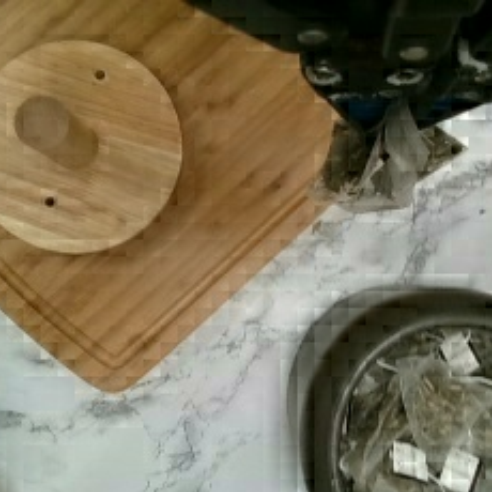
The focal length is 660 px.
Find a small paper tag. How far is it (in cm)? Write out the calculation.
Position in the image: (460, 465)
Endpoints: (444, 466), (476, 477)
Apparent size = √((476 - 444)² + (477 - 466)²) = 34 px
Physical size ≈ 1.7 cm
Distance = focal length · physical size / apparent size = 660 · 1.7 / 34 = 33.0 cm
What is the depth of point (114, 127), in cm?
44.3
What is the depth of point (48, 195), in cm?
44.0
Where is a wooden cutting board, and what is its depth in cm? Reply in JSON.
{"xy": [108, 304], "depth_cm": 46.1}
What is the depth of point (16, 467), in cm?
47.3
